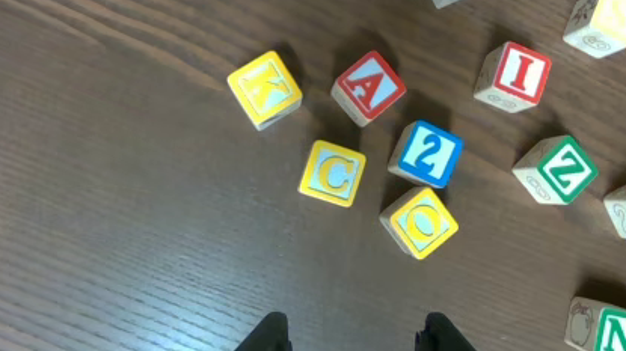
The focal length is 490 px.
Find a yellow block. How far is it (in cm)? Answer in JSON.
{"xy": [335, 164], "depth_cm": 26.3}
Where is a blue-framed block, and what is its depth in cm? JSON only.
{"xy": [439, 142], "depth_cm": 27.2}
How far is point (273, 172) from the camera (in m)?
0.288
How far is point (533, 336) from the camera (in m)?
0.306
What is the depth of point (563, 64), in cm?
31.8
